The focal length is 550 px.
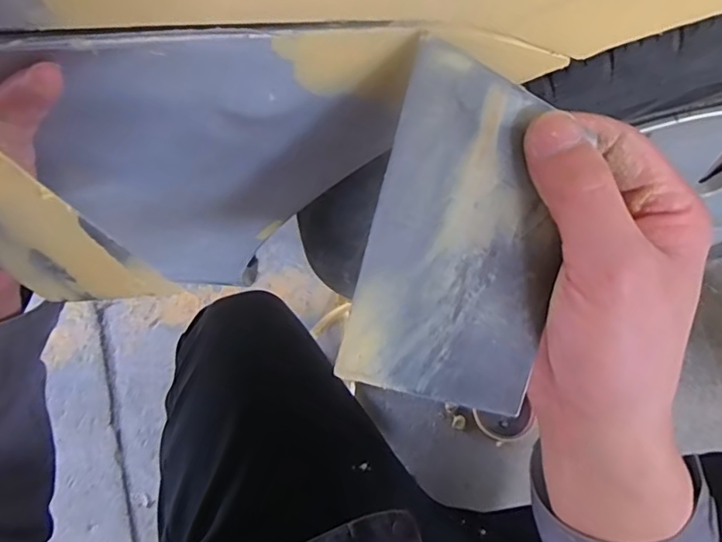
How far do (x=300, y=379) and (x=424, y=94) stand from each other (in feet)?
1.339

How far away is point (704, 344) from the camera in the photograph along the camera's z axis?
825 mm

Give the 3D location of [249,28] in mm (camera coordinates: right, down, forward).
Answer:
(-41, -90, 204)

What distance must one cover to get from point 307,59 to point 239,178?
0.306 ft

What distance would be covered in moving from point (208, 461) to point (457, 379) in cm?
39.4

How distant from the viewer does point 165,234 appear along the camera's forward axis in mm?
350

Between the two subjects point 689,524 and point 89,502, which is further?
point 89,502

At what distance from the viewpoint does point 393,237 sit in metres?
0.205

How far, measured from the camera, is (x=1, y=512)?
34.1 centimetres

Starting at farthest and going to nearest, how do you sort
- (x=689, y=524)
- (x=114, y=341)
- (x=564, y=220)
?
1. (x=114, y=341)
2. (x=689, y=524)
3. (x=564, y=220)

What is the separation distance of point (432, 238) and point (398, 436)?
0.658 metres

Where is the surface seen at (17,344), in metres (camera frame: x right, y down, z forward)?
(-0.190, 0.040, 0.305)

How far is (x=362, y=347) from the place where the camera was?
0.209 metres

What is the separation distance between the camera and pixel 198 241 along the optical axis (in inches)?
14.54

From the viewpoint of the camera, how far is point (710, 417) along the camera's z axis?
0.783 meters

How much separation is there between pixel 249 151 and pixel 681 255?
18.9 centimetres

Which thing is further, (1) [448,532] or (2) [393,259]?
(1) [448,532]

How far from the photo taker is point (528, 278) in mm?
209

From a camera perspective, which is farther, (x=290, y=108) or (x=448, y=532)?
(x=448, y=532)

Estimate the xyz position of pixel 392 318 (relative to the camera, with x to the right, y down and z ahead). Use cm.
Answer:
(1.2, 1.8, 20.9)

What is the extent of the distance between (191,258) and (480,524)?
379 millimetres

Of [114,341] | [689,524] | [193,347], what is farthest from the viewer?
[114,341]

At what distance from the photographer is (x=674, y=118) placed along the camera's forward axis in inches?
14.10
